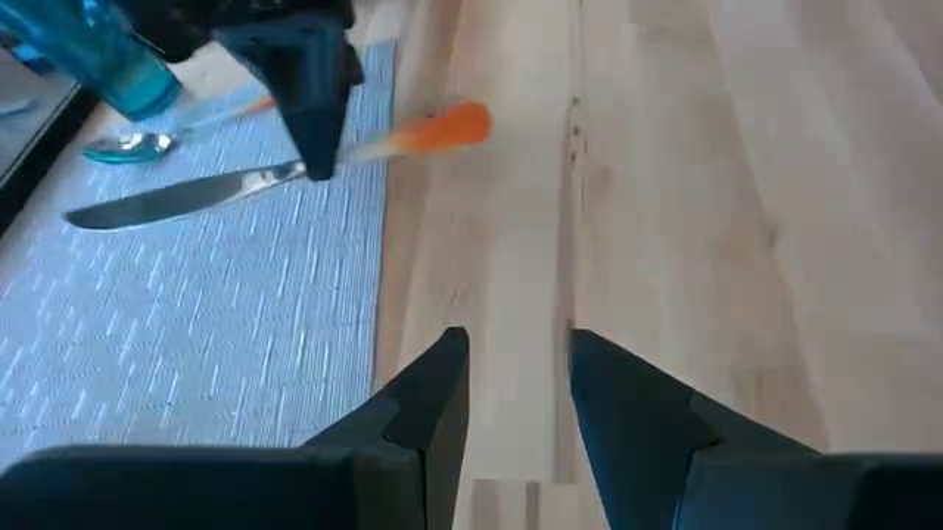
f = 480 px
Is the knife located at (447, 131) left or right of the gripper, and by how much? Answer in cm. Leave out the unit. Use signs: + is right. -3.0
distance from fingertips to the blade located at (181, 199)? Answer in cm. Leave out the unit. 35.8
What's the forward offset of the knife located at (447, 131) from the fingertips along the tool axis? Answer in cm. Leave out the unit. 23.6
